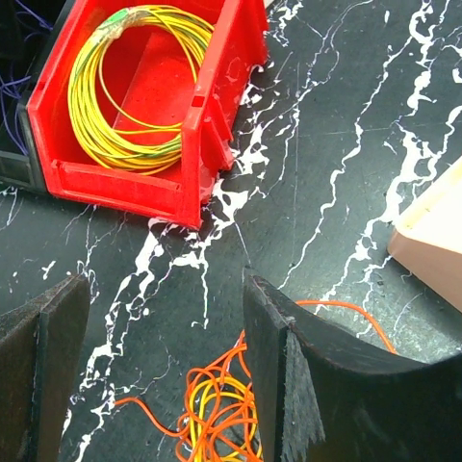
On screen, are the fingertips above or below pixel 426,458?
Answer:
above
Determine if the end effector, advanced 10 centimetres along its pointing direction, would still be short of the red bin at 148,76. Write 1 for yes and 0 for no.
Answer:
1
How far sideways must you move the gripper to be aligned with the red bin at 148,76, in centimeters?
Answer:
left: 1.9
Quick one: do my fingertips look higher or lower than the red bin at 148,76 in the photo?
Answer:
lower
